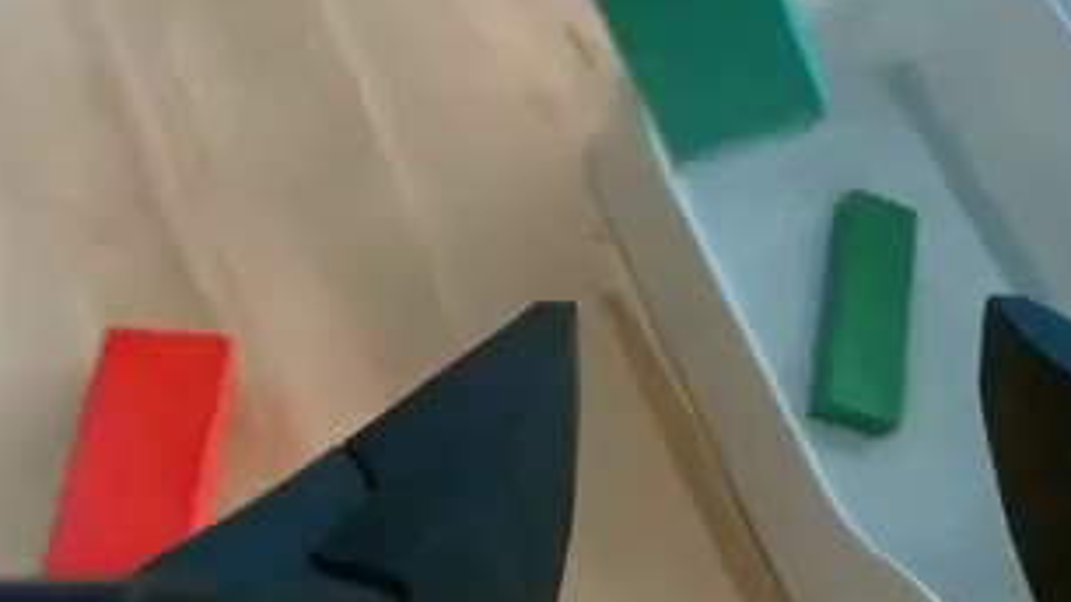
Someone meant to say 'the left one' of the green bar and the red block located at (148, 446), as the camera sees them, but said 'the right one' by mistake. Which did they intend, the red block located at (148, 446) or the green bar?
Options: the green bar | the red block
the red block
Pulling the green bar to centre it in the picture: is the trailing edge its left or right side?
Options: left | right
right
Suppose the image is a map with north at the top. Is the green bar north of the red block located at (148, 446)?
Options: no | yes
yes
